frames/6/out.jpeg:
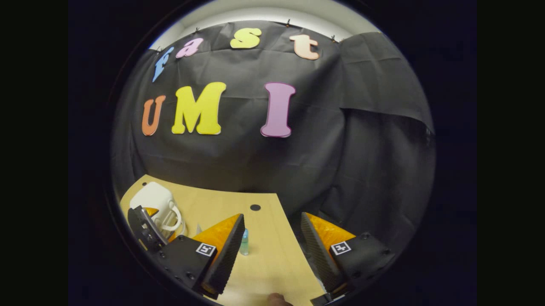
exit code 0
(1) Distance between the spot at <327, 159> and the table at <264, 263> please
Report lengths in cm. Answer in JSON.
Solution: {"answer_cm": 72.1}
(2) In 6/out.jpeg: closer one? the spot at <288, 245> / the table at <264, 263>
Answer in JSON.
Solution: {"answer": "table at <264, 263>"}
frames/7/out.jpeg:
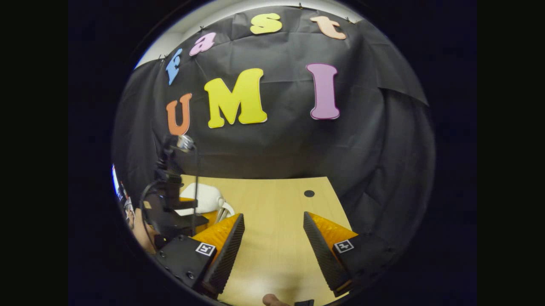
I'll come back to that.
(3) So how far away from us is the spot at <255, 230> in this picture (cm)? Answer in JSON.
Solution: {"answer_cm": 50.9}
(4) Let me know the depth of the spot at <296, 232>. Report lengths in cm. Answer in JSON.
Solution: {"answer_cm": 47.4}
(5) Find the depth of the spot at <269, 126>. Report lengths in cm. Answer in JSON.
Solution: {"answer_cm": 65.7}
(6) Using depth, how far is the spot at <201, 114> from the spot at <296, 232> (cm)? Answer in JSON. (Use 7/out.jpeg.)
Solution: {"answer_cm": 82.9}
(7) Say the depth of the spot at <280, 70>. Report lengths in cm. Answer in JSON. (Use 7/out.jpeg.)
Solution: {"answer_cm": 51.6}
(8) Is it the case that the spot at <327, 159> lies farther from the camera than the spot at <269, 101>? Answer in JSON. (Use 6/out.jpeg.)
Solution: {"answer": true}
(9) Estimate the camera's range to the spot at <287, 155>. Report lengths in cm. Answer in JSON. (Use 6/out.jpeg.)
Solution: {"answer_cm": 76.2}
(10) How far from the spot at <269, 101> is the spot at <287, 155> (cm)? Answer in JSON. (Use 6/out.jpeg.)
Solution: {"answer_cm": 33.8}
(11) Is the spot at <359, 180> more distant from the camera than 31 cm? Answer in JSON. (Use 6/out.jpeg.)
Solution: {"answer": true}
